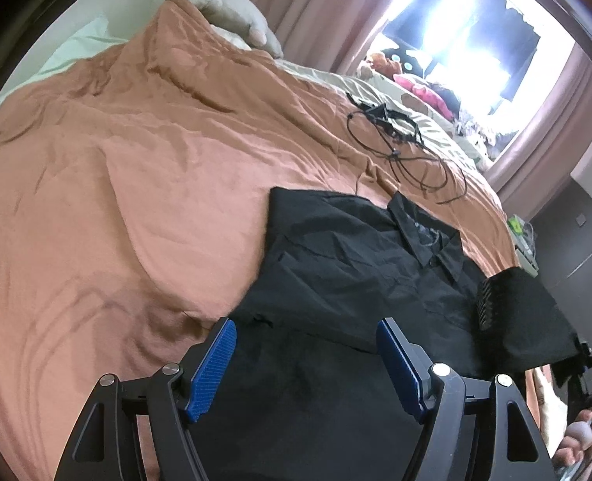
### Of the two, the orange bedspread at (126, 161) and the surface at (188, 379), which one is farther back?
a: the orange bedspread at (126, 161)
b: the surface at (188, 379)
a: the orange bedspread at (126, 161)

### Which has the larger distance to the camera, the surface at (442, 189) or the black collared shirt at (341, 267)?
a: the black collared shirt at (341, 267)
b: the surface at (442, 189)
b: the surface at (442, 189)

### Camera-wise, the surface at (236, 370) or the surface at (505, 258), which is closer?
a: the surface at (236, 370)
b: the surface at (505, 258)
a: the surface at (236, 370)

